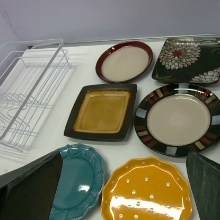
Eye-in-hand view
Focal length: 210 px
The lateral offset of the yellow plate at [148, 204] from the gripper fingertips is 6 cm to the right.
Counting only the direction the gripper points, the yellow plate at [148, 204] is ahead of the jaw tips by 9 cm.
